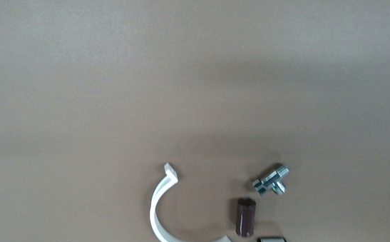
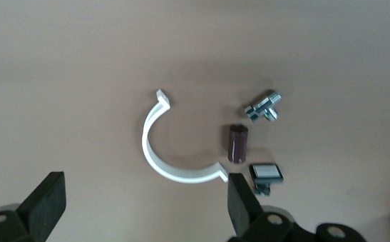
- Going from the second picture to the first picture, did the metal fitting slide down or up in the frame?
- down
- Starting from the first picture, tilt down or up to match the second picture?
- down
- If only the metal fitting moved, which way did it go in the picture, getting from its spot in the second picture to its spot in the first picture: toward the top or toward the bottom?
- toward the bottom
